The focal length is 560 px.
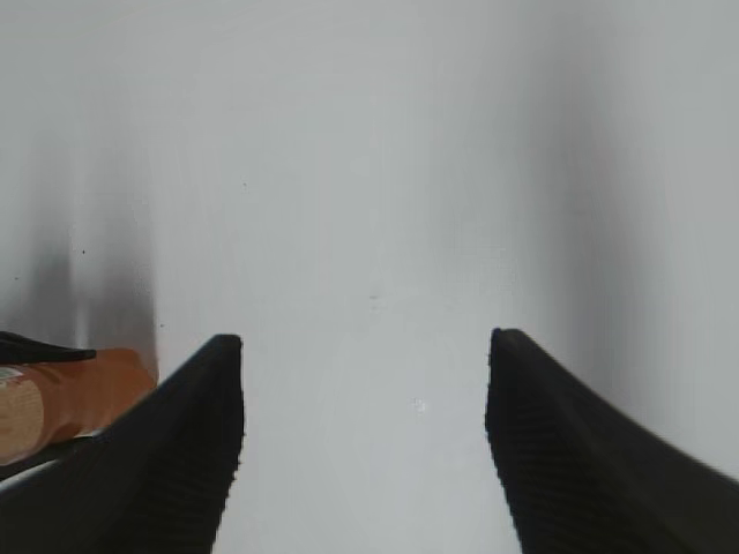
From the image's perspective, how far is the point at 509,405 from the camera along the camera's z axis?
0.347 ft

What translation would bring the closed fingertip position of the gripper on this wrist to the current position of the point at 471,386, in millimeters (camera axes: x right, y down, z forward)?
(71, 66, 279)

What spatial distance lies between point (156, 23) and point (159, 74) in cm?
4.3

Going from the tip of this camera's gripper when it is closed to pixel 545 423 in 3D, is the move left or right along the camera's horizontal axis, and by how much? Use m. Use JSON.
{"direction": "right", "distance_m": 0.028}

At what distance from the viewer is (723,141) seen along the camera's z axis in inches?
14.62

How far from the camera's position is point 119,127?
47.6cm

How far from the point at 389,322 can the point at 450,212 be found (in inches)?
3.60

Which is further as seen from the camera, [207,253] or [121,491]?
[207,253]

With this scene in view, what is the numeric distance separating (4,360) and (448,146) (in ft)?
1.07

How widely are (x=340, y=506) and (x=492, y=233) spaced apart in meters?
0.23

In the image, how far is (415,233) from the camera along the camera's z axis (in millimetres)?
414

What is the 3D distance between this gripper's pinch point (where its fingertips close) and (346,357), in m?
0.30

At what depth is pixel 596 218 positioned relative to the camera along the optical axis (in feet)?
1.27

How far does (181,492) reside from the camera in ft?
0.28

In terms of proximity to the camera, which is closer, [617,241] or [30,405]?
[30,405]

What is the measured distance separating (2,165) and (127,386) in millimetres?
240

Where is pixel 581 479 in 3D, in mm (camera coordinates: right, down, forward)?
(28, 30, 76)

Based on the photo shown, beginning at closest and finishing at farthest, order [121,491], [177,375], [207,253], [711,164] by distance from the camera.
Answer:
[121,491], [177,375], [711,164], [207,253]

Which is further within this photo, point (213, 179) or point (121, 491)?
point (213, 179)

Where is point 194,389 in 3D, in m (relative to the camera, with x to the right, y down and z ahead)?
(-0.029, 0.022, 0.093)

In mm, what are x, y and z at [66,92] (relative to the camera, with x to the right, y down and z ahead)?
(-261, -140, 489)

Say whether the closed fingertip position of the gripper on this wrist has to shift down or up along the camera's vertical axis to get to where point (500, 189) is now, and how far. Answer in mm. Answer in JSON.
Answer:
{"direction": "up", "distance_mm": 73}

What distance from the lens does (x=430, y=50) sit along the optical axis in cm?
41.7

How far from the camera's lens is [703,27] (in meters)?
0.38

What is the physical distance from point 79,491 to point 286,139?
15.44 inches

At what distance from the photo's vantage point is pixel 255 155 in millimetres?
445

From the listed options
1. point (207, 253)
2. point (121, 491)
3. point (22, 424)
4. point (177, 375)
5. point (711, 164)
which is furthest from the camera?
point (207, 253)
